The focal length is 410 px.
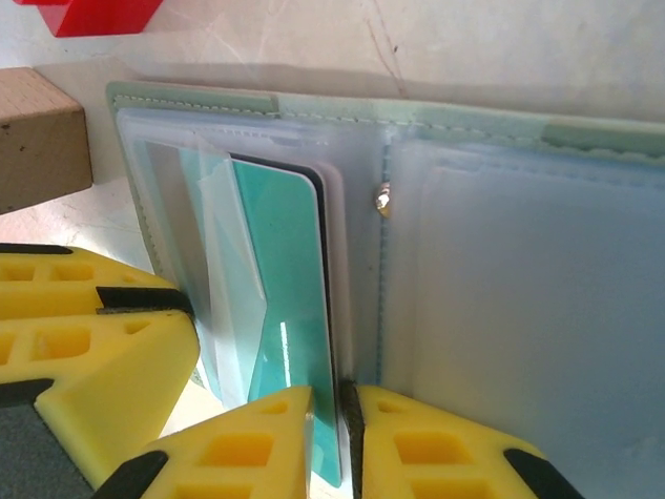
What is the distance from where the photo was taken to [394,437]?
6.8 centimetres

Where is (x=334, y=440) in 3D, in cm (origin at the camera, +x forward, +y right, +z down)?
(10.0, 0.0, 4.6)

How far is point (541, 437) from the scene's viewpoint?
0.073 m

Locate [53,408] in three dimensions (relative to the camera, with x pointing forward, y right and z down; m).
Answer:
(0.071, -0.049, 0.028)

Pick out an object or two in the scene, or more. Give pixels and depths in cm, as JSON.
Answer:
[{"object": "teal card", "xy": [279, 283], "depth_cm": 8.7}, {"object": "wooden block", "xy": [32, 150], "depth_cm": 11.7}]

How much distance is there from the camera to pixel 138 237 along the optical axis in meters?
0.137

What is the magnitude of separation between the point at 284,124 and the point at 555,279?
0.174 ft

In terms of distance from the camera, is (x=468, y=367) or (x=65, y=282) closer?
(x=468, y=367)

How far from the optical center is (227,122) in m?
0.085

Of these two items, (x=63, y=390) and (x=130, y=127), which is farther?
(x=130, y=127)

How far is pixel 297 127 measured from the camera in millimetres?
75

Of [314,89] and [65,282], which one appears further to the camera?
[65,282]

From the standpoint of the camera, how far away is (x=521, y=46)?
53 millimetres

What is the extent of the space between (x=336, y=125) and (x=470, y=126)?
23mm

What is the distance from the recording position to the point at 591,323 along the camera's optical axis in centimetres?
6.1

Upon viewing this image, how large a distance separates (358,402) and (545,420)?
0.033 metres

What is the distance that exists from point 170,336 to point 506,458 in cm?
7.5

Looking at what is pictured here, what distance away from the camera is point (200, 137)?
0.089 m
